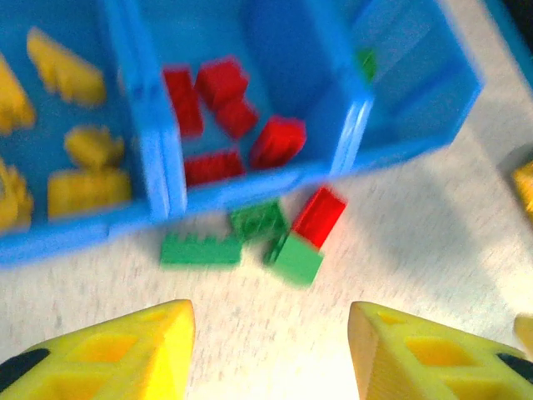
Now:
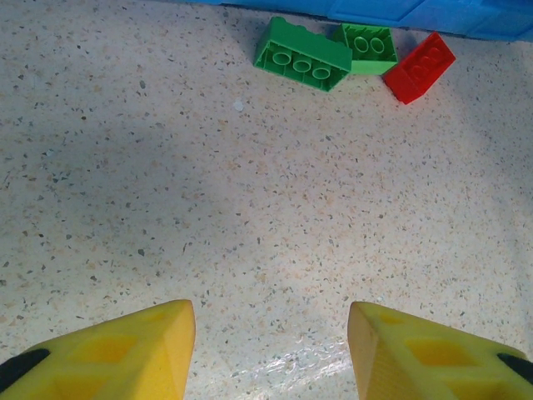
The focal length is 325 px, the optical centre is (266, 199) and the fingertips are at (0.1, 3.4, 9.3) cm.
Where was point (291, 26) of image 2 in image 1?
[179, 243]
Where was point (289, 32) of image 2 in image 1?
[179, 250]
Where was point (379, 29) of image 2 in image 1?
[270, 201]
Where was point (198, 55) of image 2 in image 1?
[107, 276]
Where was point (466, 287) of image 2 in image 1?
out of view
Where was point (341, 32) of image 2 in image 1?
[233, 220]
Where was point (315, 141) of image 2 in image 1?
[225, 319]
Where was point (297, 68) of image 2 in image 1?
[196, 265]
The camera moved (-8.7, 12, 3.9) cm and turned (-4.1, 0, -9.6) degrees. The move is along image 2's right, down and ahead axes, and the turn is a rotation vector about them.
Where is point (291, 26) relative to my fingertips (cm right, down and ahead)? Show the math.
In image 1: (179, 243)
Lens distortion: small
With the camera's turn undone = (179, 243) rotated by (4.1, 0, 9.6) degrees = (175, 205)
Disparity in y = 205 - 26 = 179 px
Pixels from centre = 205 - 199 = 6 px
Depth = (focal length × move down - pixels from centre × move ahead) / disparity = (325 × 12 - 6 × 3.9) / 179 = (3900 - 23.4) / 179 = 3876.6 / 179 = 21.7 cm
Right of the camera ≈ 1.7 cm
Down from the camera ≈ -11.7 cm
Offset = (right, down, depth) - fingertips = (1.7, -11.7, 21.7) - (0.1, 3.4, 9.3) = (1.6, -15.1, 12.4) cm
Between the fingers? no
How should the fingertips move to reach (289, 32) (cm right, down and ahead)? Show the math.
In image 1: (179, 250)
Lens distortion: small
With the camera's turn undone = (179, 250) rotated by (4.1, 0, 9.6) degrees = (174, 211)
Disparity in y = 211 - 32 = 179 px
Pixels from centre = 211 - 199 = 12 px
Depth = (focal length × move down - pixels from centre × move ahead) / disparity = (325 × 12 - 12 × 3.9) / 179 = (3900 - 46.8) / 179 = 3853.2 / 179 = 21.5 cm
Right of the camera = (x - centre x) × depth / focal length = (289 - 266) × 21.5 / 325 = 1.5 cm
Down from the camera = (y - centre y) × depth / focal length = (32 - 199) × 21.5 / 325 = -11.0 cm
Offset = (right, down, depth) - fingertips = (1.5, -11.0, 21.5) - (0.1, 3.4, 9.3) = (1.4, -14.4, 12.2) cm
Between the fingers? no
